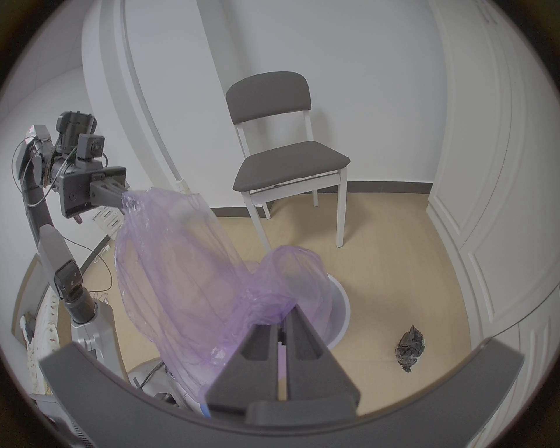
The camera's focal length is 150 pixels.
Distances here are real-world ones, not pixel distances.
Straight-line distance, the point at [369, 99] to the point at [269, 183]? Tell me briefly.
I'd say 0.790 m.
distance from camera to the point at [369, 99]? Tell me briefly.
It's roughly 0.607 m from the lens.
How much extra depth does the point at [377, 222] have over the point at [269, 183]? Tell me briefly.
Looks like 0.337 m.
